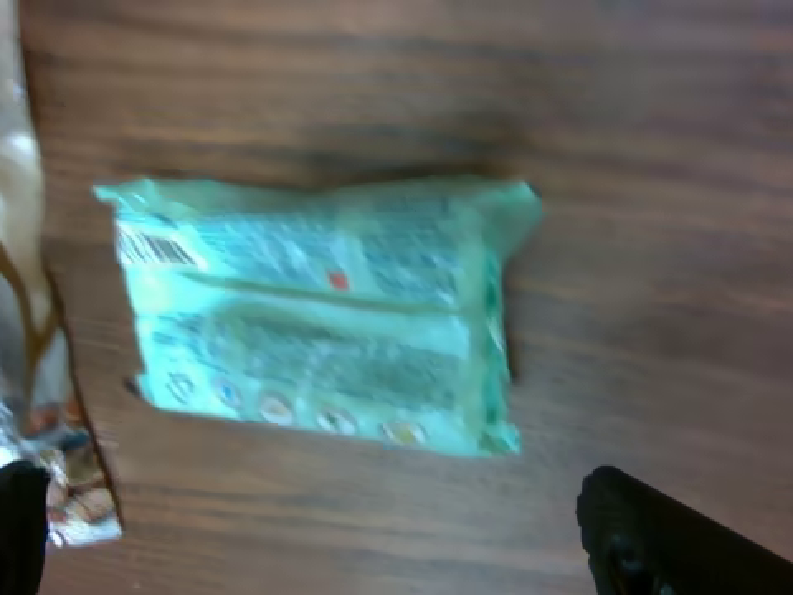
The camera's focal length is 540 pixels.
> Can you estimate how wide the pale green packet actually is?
Close to 6.6cm.
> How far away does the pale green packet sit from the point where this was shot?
I'd estimate 13.9cm.
